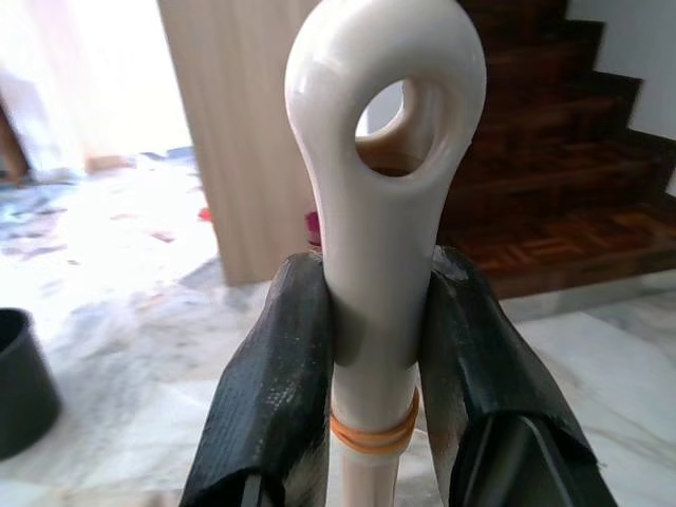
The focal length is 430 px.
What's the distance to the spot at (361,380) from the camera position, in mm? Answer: Approximately 89 mm
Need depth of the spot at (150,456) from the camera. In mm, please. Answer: Approximately 974 mm
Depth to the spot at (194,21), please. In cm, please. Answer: Approximately 113.3 cm
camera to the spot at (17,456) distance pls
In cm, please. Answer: Approximately 100.3 cm
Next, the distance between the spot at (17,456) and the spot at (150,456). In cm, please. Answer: Approximately 32.1 cm
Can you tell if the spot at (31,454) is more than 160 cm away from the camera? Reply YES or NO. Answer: NO
